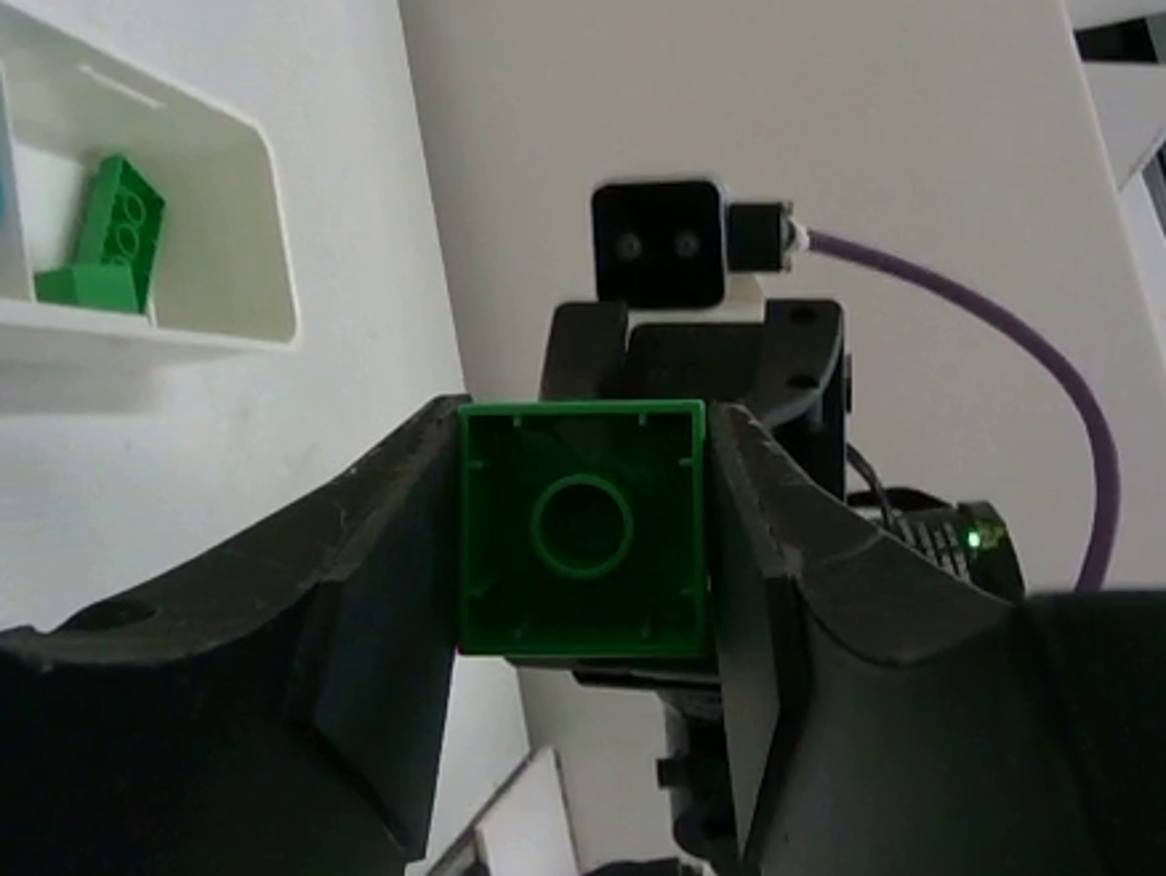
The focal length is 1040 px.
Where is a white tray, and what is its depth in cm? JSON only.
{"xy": [57, 105], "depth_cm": 35.1}
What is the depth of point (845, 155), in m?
0.857
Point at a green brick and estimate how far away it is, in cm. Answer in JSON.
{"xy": [581, 493], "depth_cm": 13.0}
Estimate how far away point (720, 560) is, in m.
0.127
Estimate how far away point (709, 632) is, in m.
0.127
